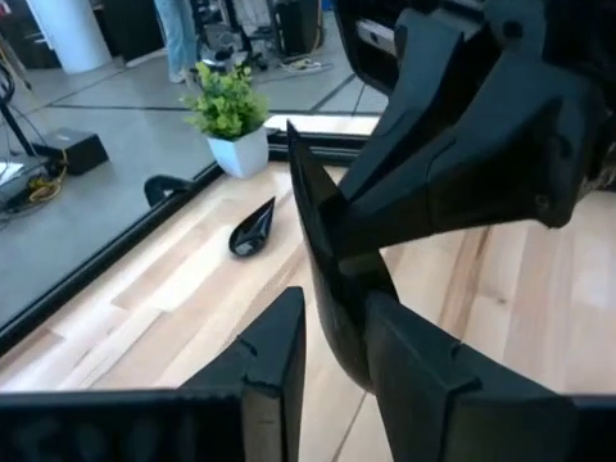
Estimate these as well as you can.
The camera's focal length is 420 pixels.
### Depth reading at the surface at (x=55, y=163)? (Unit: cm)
About 299 cm

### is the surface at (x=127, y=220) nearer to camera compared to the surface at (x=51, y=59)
Yes

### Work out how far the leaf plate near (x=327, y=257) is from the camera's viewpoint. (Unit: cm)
About 12 cm

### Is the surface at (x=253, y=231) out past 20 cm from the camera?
Yes

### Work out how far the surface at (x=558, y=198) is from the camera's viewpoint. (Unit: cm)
About 12 cm

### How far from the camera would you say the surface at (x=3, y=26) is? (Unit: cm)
About 451 cm

